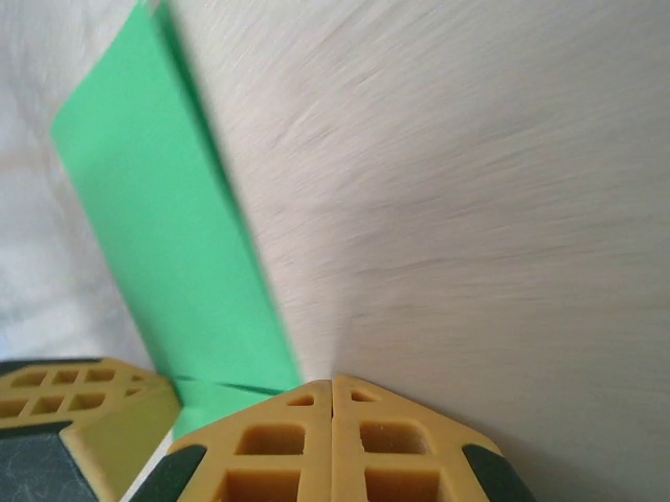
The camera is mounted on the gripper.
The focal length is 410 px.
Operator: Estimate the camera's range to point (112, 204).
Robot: 14.9 centimetres.
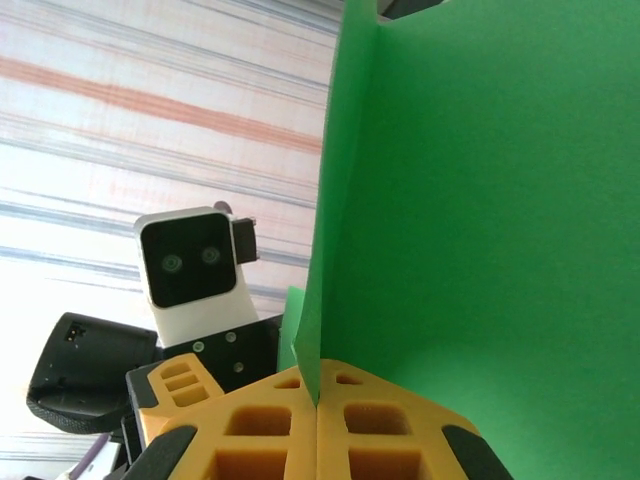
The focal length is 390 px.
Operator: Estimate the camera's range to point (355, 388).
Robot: 7.6 centimetres.
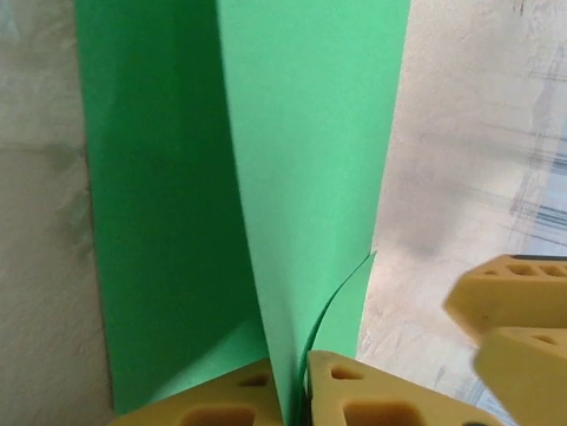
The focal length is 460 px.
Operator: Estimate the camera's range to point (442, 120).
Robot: 18.4 centimetres.
